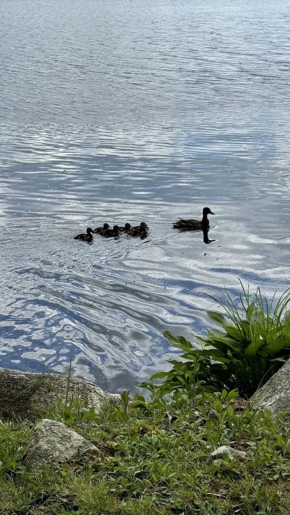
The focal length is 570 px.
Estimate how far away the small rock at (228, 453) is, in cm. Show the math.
Edges: (206, 460), (246, 453)
Real size: about 25.4 cm
Apparent size = sqrt((246 - 206)^2 + (460 - 453)^2) = 41 px
Depth = focal length * real size / apparent size = 570 * 25.4 / 41 = 353.1 cm
